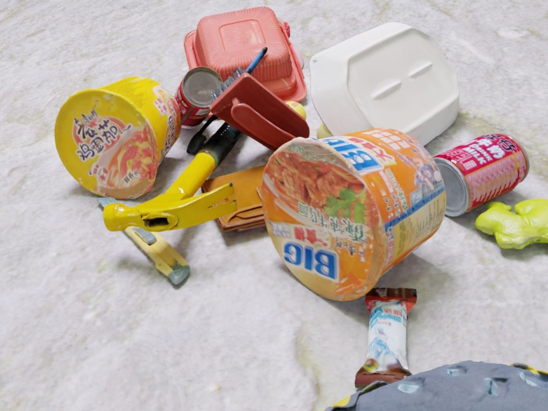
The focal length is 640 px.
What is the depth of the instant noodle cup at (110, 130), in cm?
79.4
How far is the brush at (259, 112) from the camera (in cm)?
77.9
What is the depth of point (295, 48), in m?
1.044
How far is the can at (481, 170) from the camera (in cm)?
68.1
